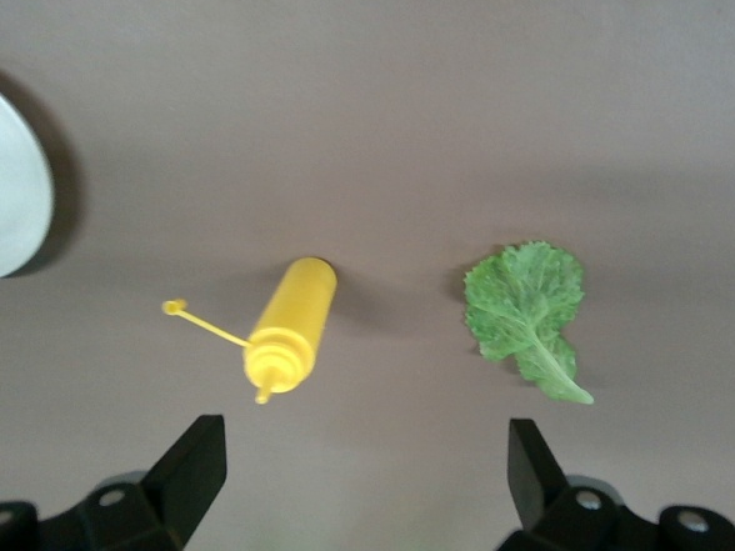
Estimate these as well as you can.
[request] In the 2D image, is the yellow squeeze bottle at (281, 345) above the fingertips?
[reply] Yes.
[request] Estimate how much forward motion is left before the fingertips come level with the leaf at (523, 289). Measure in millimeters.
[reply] 275 millimeters.
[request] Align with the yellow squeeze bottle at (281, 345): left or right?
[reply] Left.
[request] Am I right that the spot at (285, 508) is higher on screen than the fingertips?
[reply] No.
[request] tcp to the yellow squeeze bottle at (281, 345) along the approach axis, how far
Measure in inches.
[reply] 5.9 inches.
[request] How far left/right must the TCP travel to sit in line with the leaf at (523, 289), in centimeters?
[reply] 12.2 centimeters right.
